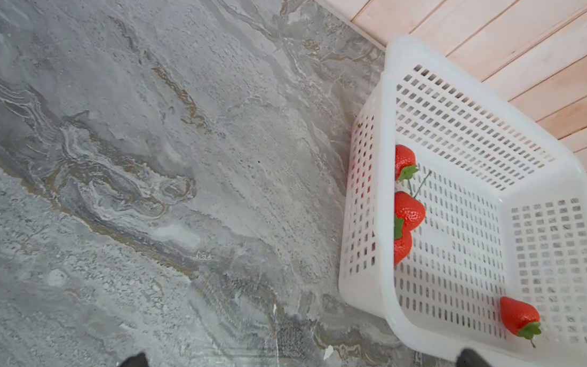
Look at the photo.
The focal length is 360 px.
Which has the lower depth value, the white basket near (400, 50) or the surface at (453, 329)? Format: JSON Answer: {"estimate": "white basket near (400, 50)"}
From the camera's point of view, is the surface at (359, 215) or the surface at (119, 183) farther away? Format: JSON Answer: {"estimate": "surface at (359, 215)"}
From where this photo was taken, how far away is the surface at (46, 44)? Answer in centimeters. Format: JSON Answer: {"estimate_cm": 27.5}
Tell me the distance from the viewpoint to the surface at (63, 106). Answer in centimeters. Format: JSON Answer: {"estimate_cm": 26.9}
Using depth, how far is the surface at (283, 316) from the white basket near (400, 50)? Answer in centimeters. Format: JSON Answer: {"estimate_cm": 24.0}
